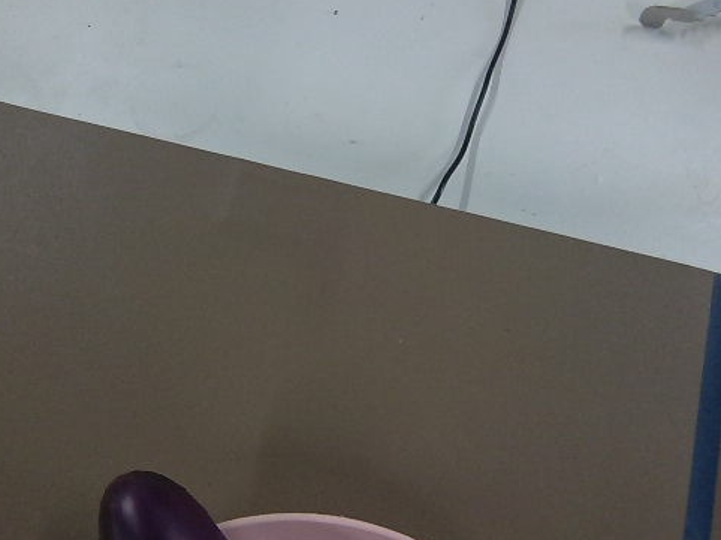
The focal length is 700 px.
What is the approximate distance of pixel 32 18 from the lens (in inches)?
18.63

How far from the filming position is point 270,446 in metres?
0.297

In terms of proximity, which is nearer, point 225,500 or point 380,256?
point 225,500

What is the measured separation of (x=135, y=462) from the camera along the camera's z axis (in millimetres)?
295

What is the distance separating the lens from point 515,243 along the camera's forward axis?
0.327 metres

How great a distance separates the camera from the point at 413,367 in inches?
12.14

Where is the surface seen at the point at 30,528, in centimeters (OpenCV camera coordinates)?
(-13.8, 10.8, 28.6)

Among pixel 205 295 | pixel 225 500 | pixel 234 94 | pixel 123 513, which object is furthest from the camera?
pixel 234 94

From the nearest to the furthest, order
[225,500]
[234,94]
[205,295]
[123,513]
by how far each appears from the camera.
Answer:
[123,513] < [225,500] < [205,295] < [234,94]

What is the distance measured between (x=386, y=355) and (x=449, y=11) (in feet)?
0.882

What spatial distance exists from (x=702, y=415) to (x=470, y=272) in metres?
0.115

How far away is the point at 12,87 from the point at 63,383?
0.811 feet

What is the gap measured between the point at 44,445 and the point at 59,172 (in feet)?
0.435

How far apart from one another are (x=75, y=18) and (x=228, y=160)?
21.8cm

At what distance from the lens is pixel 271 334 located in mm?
314

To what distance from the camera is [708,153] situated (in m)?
0.430

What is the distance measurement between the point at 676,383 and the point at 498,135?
19.5 cm

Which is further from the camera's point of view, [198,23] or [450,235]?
[198,23]

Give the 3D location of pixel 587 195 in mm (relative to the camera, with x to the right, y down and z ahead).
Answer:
(136, -45, 423)

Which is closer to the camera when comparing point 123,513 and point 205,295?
point 123,513

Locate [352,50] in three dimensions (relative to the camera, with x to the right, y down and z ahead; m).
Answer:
(-0.006, -0.145, 0.461)

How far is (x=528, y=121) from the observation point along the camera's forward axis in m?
0.441

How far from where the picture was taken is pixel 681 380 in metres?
0.306
